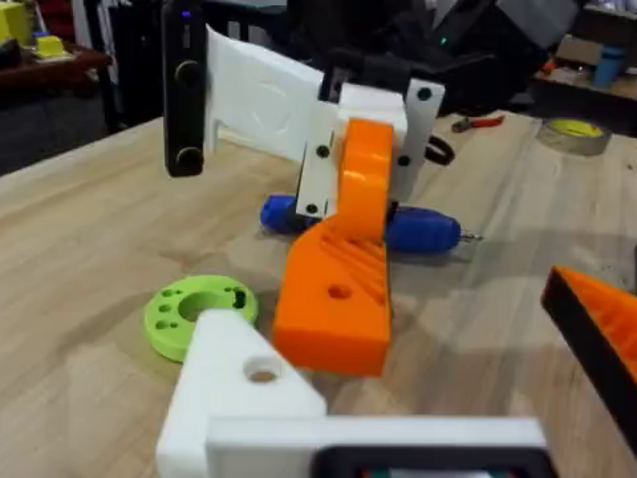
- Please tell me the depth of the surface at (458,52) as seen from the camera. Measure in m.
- I'd estimate 0.33 metres.
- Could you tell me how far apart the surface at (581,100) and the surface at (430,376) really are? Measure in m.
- It's about 1.92 metres.
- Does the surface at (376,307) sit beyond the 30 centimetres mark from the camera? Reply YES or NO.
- NO
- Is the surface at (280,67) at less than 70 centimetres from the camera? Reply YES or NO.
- YES
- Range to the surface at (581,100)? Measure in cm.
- Estimated at 190 centimetres.
